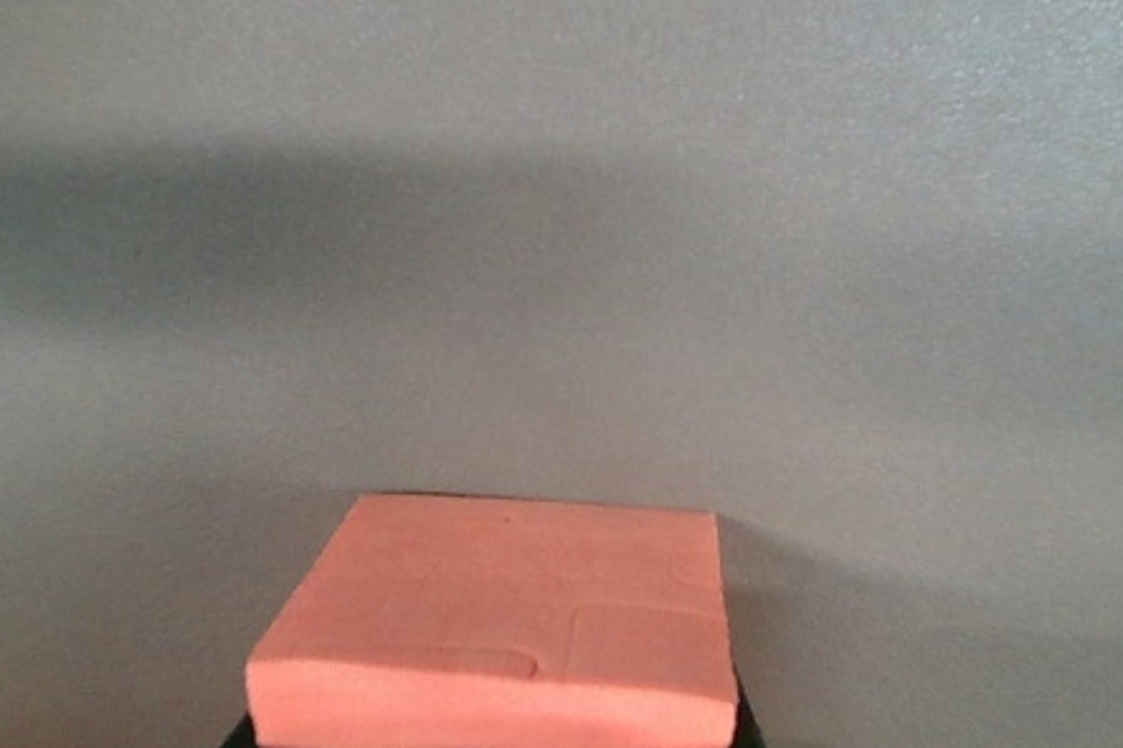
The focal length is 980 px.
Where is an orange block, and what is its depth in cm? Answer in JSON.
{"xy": [493, 688], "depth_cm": 11.5}
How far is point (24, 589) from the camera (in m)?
0.194
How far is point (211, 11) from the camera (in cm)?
16.6
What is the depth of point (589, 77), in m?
0.159
